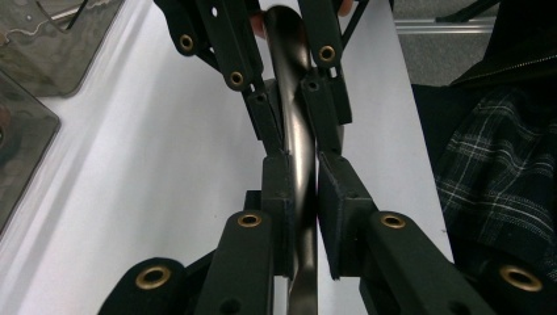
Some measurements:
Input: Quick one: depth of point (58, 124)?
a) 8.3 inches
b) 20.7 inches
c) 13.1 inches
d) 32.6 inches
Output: a) 8.3 inches
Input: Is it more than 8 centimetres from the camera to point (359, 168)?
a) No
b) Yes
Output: b) Yes
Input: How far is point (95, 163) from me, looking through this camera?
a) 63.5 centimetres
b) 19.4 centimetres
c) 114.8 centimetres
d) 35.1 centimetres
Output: b) 19.4 centimetres
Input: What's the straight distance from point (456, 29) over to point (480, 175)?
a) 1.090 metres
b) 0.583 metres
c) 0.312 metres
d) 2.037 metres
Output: a) 1.090 metres
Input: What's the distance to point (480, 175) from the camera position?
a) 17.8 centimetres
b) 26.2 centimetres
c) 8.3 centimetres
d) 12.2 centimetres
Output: b) 26.2 centimetres
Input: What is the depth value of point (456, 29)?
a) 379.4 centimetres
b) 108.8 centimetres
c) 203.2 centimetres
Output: b) 108.8 centimetres
